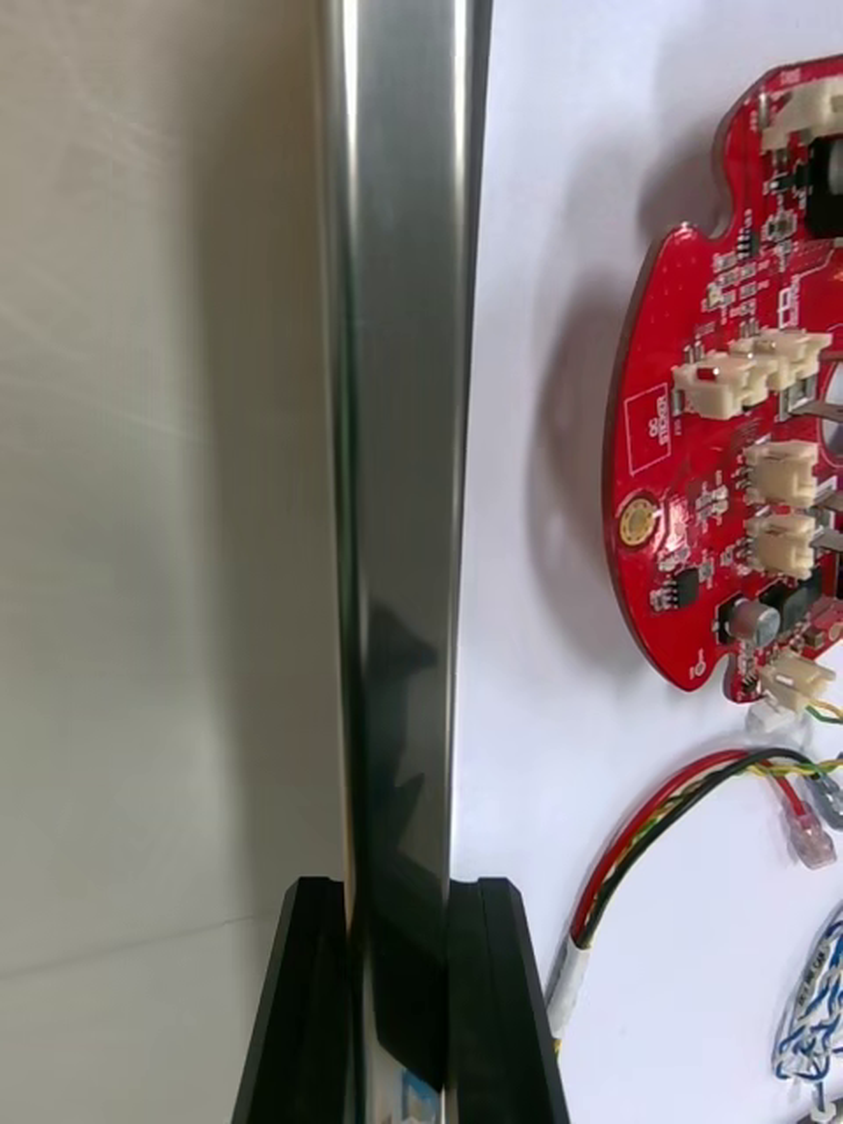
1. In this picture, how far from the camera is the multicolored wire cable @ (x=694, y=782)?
I'd say 0.171m.
